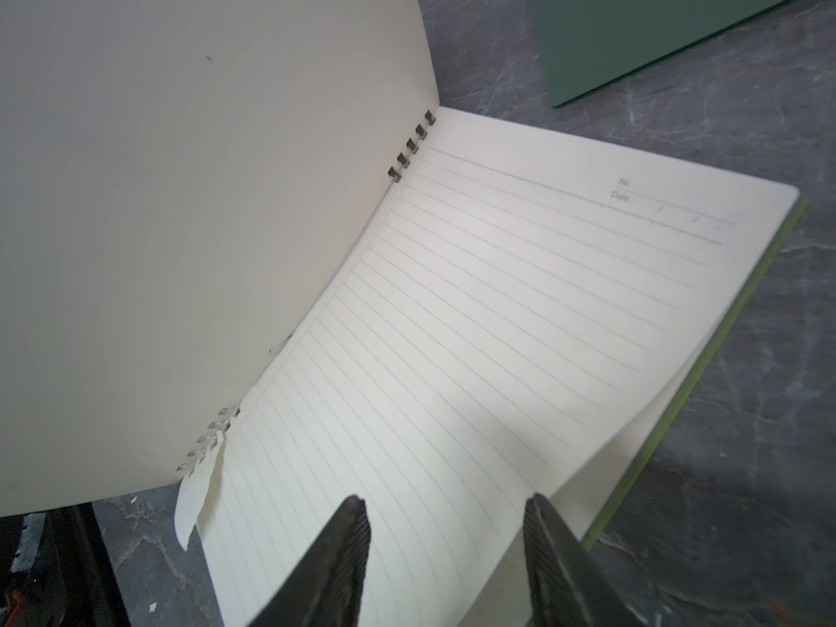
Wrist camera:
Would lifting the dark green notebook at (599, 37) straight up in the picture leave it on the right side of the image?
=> yes
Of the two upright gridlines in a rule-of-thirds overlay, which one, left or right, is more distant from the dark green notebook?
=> left
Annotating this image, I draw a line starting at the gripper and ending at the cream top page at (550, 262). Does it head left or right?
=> right
